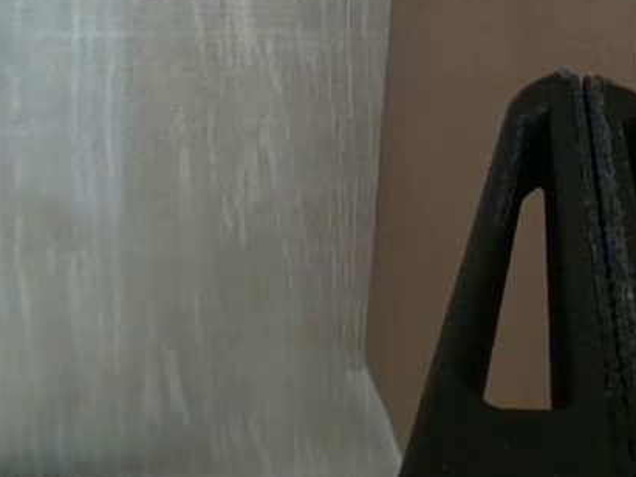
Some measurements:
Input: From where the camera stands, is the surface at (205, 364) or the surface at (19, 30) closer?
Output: Of the surface at (205, 364) and the surface at (19, 30), the one in front from the camera's view is the surface at (19, 30).
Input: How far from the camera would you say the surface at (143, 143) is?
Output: From the viewpoint of this photo, the surface at (143, 143) is 11.5 in away.
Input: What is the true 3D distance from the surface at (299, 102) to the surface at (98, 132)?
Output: From the surface at (299, 102) to the surface at (98, 132) it is 2.2 in.
